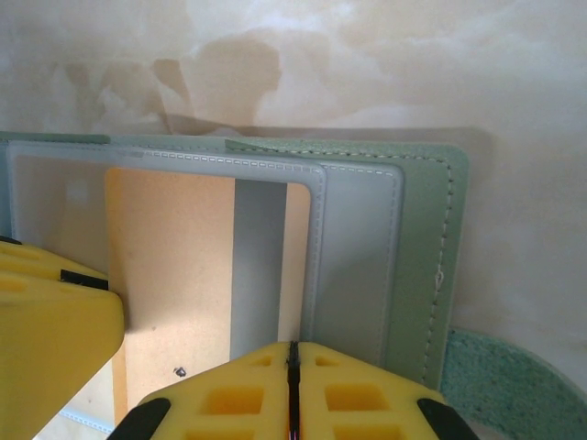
In the pointing direction, the distance still to close between the jaws and the tan credit card at (196, 240) is 1.7 cm.
Aiming the tool tip at the tan credit card at (196, 240) without moving forward requires 2.7 cm left and 2.6 cm up.
